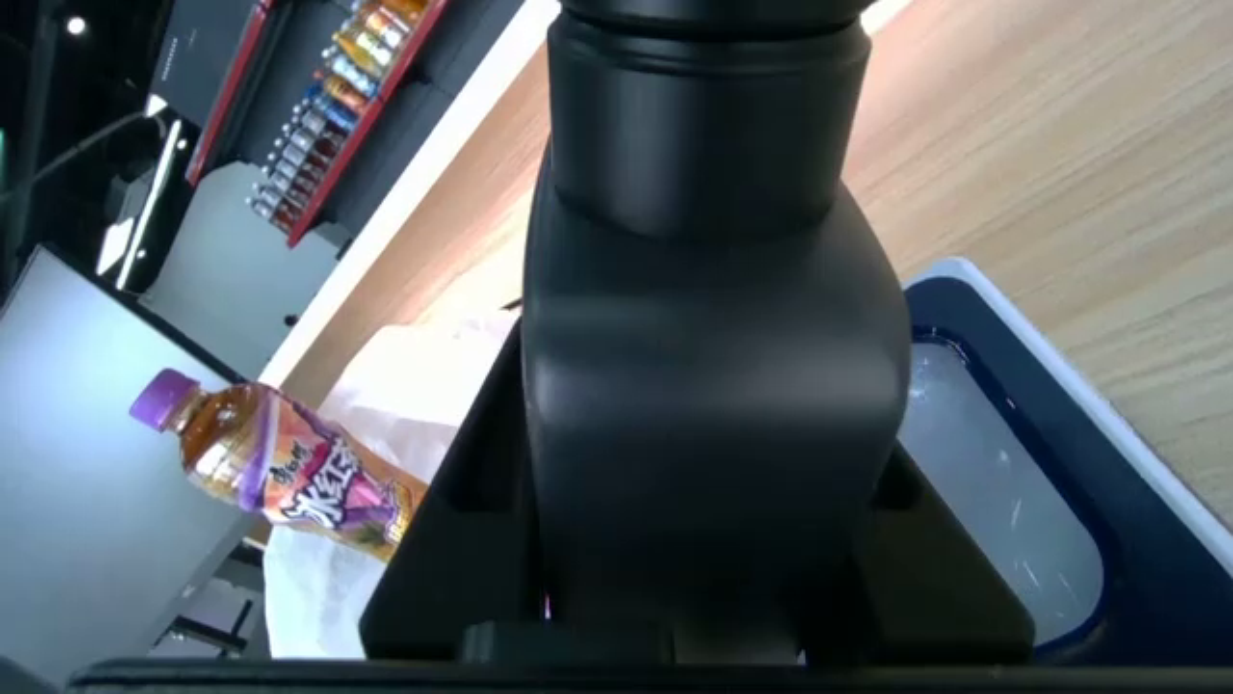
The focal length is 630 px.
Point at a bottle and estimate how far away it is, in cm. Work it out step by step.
Pixel: (272, 459)
Endpoints: (247, 509), (302, 405)
Apparent size = √((302 - 247)² + (509 - 405)²) = 118 px
Physical size ≈ 5.6 cm
Distance from the camera = focal length × physical size / apparent size = 630 × 5.6 / 118 = 29.9 cm
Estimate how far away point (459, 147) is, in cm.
36.0
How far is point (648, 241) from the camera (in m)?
0.06
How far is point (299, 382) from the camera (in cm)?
55.4
